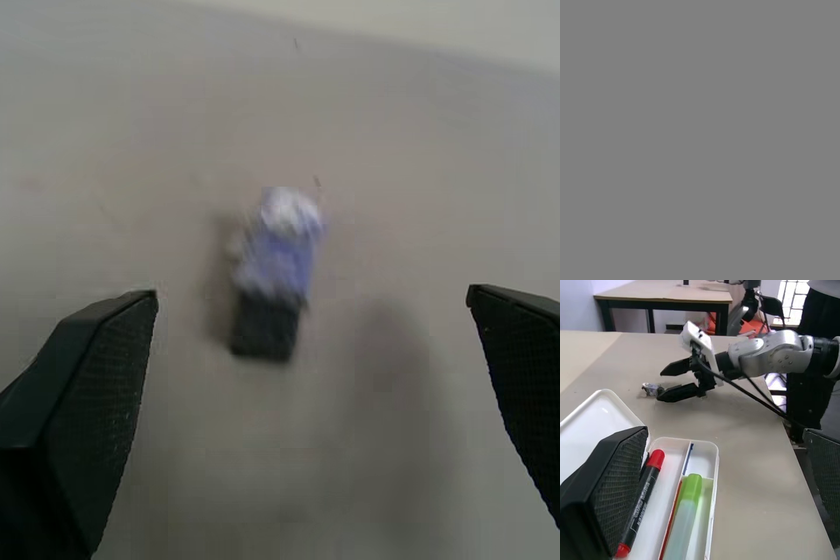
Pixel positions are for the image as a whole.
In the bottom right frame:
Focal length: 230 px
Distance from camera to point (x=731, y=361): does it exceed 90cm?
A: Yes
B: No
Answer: B
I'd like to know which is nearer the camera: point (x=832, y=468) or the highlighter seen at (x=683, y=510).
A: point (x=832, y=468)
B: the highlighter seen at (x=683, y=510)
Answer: A
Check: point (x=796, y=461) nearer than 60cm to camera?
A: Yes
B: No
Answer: A
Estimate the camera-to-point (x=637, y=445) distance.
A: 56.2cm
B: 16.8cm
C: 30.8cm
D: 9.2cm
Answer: D
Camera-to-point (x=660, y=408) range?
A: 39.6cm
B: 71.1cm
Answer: A
